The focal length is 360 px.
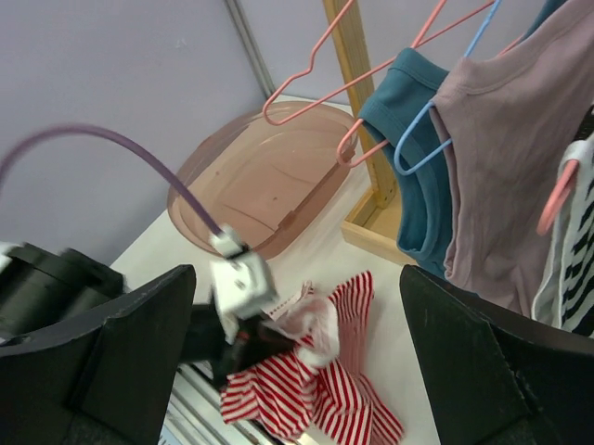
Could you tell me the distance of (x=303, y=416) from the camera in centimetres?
39.9

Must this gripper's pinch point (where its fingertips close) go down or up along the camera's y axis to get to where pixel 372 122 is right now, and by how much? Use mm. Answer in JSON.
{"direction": "up", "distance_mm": 107}

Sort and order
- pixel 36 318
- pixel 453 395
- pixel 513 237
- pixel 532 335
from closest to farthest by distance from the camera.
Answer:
pixel 532 335 → pixel 453 395 → pixel 36 318 → pixel 513 237

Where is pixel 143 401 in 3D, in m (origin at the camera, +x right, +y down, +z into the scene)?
(-0.044, 0.049, 0.101)

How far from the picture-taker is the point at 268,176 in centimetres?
89.8

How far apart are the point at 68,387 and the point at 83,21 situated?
0.863m

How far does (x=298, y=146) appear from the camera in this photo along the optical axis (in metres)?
0.909

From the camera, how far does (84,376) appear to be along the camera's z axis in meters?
0.074

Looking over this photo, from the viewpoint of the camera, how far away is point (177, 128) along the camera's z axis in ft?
3.111

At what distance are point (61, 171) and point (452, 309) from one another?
88.4 centimetres

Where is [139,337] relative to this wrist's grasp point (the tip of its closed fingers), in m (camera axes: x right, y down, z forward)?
(-0.042, 0.011, -0.050)

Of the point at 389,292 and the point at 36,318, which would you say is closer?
the point at 36,318

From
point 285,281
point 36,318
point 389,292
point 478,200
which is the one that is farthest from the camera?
point 285,281

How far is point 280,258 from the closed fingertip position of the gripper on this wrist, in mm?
588

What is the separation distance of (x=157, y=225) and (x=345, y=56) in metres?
0.650

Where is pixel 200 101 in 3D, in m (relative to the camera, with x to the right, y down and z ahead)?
(-0.268, -0.336, 0.971)

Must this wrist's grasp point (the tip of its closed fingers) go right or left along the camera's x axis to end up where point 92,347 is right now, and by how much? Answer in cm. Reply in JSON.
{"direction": "left", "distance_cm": 4.3}

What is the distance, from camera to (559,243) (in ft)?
0.874

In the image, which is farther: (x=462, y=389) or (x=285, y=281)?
(x=285, y=281)

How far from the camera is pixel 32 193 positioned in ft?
2.444

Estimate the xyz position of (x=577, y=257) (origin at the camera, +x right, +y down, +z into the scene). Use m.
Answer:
(0.239, 0.027, 0.310)

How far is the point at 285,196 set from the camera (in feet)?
2.752

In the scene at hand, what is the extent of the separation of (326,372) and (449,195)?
23.9cm

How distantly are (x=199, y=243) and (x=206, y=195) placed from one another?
233mm

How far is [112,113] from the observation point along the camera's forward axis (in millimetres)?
811

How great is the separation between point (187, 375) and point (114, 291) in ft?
1.242

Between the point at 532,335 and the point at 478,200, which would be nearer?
the point at 532,335
